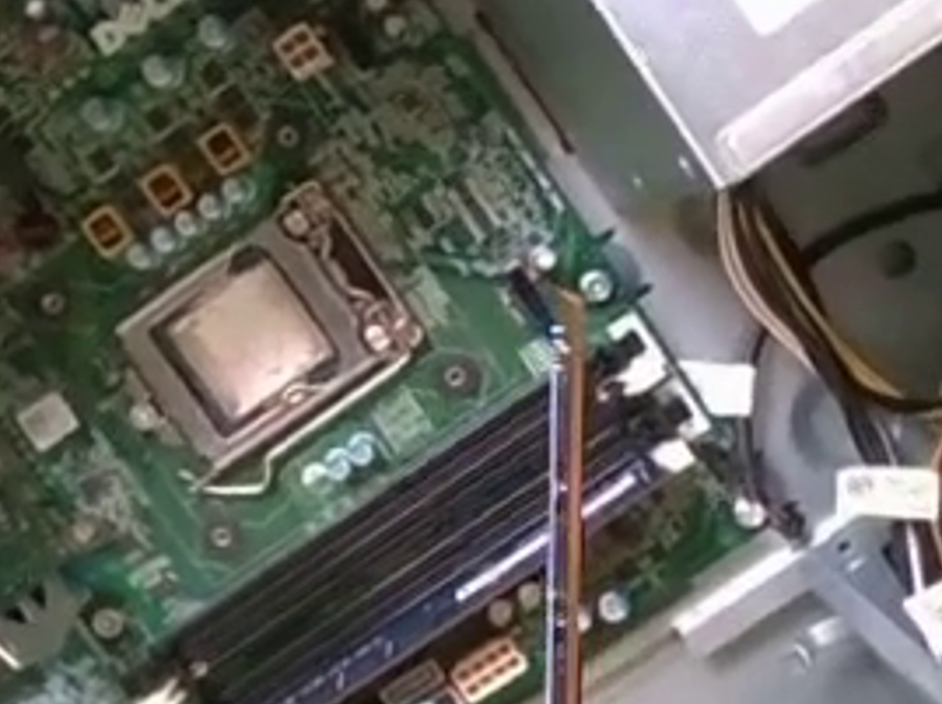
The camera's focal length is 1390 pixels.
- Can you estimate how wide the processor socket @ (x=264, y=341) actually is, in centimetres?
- 6.8 cm
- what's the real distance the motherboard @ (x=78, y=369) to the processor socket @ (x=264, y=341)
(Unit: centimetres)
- 5.1 cm
